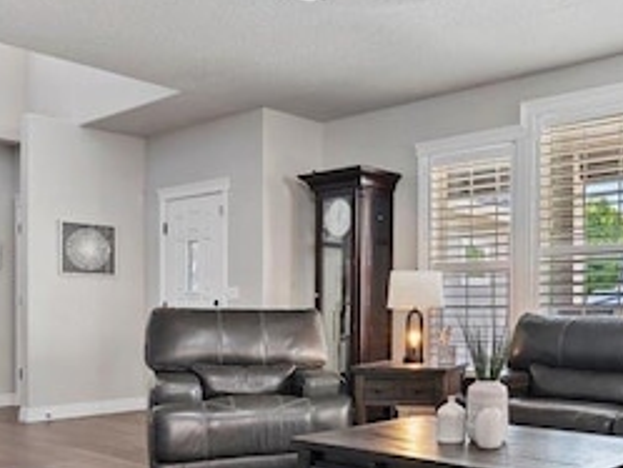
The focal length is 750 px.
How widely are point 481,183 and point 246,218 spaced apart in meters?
2.17

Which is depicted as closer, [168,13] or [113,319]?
[168,13]

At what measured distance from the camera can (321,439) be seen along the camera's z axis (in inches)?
114

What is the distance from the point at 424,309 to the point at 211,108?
2821mm

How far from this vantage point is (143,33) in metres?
4.99

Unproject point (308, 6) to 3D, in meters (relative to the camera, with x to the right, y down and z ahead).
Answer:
(0.02, -1.26, 4.37)

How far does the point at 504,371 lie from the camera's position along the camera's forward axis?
448 centimetres

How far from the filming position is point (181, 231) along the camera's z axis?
7497 millimetres

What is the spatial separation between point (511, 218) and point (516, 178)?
288 mm

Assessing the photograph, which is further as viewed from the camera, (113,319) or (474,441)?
(113,319)

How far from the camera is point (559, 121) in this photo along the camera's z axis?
495 centimetres

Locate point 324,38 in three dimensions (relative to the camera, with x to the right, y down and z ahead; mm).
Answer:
(114, -1196, 4796)

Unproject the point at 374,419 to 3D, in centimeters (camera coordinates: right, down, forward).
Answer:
(45, 131, 526)

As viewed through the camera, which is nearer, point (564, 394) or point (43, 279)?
point (564, 394)

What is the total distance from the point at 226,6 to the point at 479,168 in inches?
82.5

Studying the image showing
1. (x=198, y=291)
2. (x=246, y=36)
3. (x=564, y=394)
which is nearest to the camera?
(x=564, y=394)

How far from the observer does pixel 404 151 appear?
611 cm

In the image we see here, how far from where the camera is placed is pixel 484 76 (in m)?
5.27

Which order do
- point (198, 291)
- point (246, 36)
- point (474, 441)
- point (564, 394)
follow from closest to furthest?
point (474, 441) → point (564, 394) → point (246, 36) → point (198, 291)

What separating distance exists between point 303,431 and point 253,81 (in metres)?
2.71

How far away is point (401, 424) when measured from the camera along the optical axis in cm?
320

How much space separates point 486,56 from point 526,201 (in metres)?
1.03

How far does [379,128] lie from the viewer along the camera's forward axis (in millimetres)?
6354
